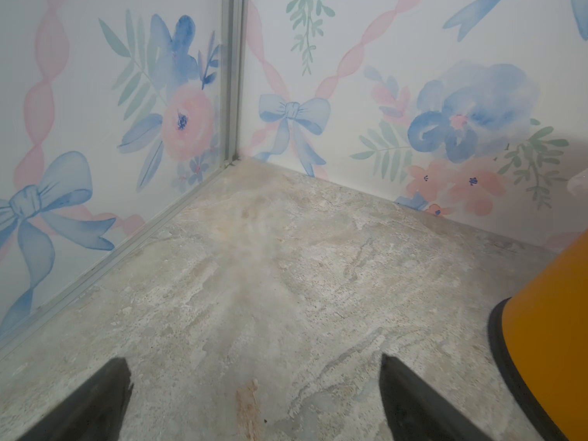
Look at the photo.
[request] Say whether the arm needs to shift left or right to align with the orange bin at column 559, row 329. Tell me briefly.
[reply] I'd say right.
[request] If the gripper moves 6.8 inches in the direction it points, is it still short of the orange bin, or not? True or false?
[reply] false
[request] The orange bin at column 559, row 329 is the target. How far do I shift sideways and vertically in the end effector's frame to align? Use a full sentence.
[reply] It's 9.8 inches to the right and 3.2 inches down in the gripper's frame.
